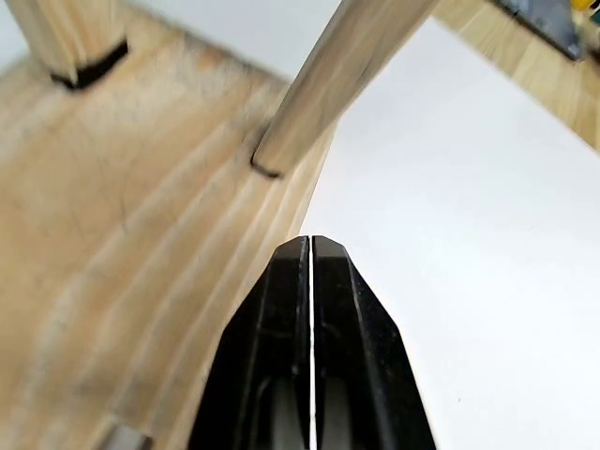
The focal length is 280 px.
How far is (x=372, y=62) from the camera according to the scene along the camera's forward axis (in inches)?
3.72

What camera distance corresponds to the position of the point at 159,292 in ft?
0.35

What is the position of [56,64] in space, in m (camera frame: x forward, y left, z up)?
(0.118, 0.104, 0.072)

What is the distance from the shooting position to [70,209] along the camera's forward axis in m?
0.11

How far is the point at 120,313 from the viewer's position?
10.0cm

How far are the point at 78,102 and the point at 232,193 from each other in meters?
0.08

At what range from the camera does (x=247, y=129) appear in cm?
14.9

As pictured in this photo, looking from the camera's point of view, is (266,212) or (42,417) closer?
(42,417)

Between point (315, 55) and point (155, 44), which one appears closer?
point (315, 55)

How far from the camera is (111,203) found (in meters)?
0.11

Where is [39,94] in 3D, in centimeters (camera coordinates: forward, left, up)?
(12.2, 11.5, 6.2)

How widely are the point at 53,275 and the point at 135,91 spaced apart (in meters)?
0.09

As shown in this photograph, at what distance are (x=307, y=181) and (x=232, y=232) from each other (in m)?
0.05

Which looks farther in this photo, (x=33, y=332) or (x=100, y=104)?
(x=100, y=104)

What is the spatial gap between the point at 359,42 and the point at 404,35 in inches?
0.54

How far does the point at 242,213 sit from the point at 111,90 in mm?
84

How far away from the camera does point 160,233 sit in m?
0.11

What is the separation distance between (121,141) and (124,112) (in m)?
0.02

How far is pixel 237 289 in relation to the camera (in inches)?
4.55

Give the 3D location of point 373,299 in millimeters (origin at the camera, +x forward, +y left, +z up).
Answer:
(66, -16, -15)

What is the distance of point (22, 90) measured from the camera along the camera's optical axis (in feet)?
0.39
